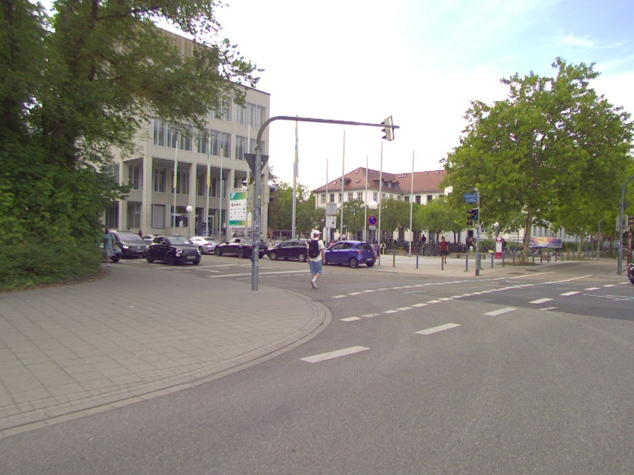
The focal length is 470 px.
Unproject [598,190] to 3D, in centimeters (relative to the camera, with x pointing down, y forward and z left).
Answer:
(-303, 3221, -1903)

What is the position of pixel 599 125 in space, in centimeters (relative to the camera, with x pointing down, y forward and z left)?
(-601, 2647, -1567)

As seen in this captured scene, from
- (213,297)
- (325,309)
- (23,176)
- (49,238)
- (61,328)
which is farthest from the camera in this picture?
(23,176)

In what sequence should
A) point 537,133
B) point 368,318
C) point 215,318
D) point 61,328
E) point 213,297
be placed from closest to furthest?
point 61,328 → point 215,318 → point 368,318 → point 213,297 → point 537,133

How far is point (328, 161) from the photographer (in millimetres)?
52610

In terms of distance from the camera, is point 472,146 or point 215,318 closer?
point 215,318

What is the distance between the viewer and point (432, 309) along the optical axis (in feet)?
34.8

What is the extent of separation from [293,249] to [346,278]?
42.7 ft

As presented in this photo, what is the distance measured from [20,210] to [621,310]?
54.1ft

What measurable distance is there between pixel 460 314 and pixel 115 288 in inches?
336

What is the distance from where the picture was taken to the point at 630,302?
40.5 feet

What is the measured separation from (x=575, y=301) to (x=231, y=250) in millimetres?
25561

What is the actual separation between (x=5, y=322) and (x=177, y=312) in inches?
110

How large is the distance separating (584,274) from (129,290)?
2228 cm

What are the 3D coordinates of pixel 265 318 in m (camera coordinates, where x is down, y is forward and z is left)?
(1.50, 8.82, 0.99)

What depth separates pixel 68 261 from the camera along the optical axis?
13.3 m

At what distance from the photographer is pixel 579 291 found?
14689mm

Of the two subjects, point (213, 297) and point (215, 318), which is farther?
point (213, 297)

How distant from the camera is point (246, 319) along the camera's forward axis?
8.67 m

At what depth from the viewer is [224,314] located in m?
9.08

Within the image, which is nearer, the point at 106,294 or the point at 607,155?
the point at 106,294

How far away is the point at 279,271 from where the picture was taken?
2061 cm

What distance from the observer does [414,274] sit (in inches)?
839
